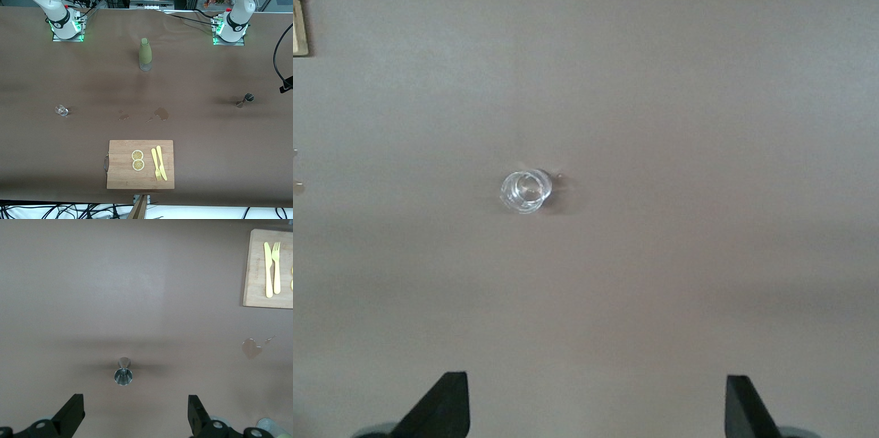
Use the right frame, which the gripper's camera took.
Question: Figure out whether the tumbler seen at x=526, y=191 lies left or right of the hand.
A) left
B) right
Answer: A

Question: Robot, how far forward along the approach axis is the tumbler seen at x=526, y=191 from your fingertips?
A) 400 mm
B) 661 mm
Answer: A

